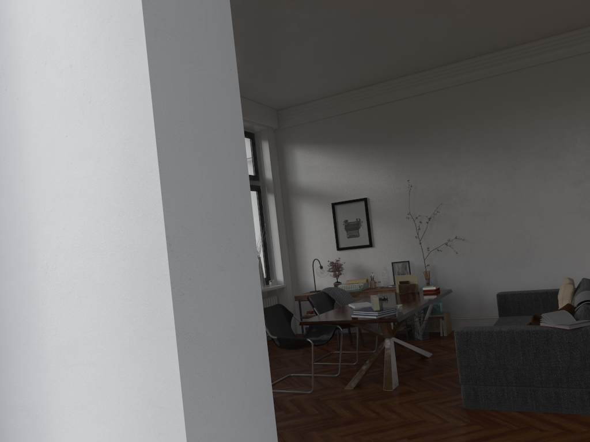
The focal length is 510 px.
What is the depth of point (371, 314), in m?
4.917
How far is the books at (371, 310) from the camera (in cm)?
493.3
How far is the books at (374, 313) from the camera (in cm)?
493.2
